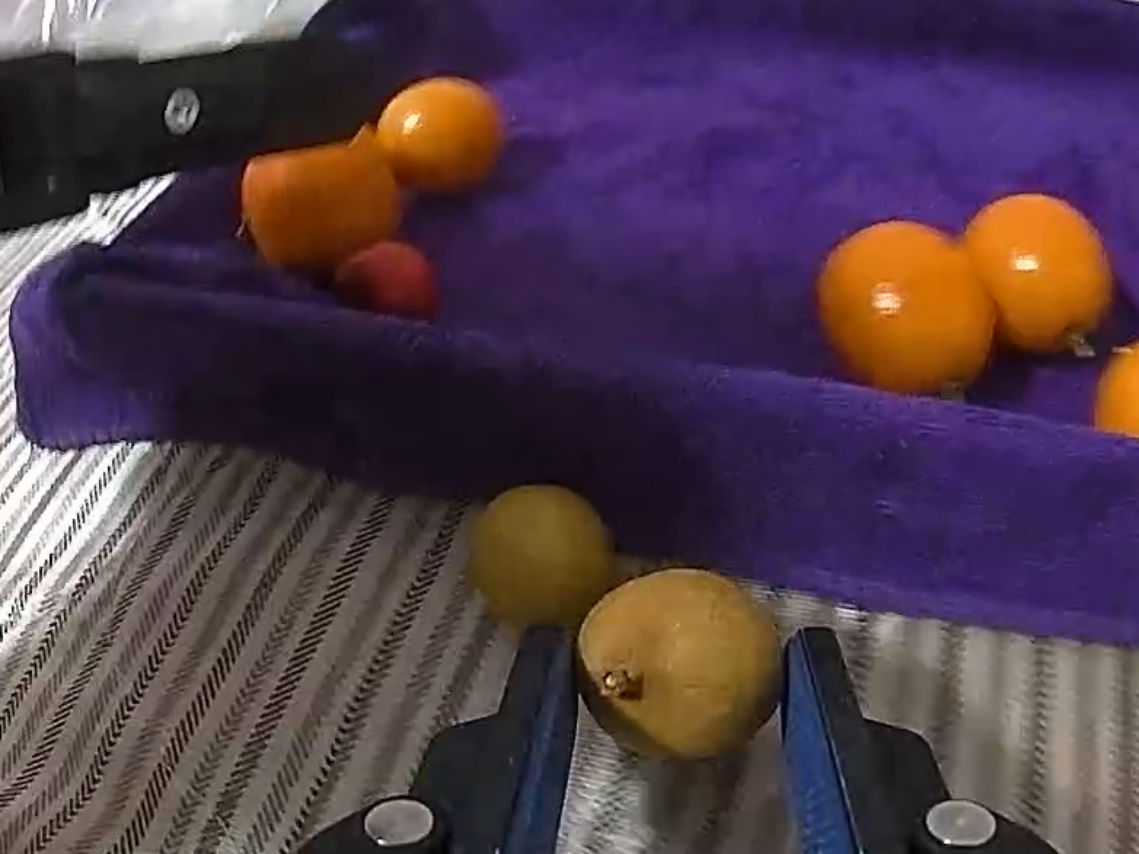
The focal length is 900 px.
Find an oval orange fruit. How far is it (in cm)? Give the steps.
Position in the image: (899, 293)
Edges: (822, 327), (985, 291)
Size in the image = sqrt((985 - 822)**2 + (327 - 291)**2) = 167 px
Physical size ~ 3.1 cm
Depth = focal length * physical size / size in the image = 900 * 3.1 / 167 = 16.7 cm
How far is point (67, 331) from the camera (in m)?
0.175
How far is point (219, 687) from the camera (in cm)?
14.4
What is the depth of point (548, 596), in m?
0.138
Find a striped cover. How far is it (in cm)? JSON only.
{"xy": [204, 608], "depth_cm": 15.7}
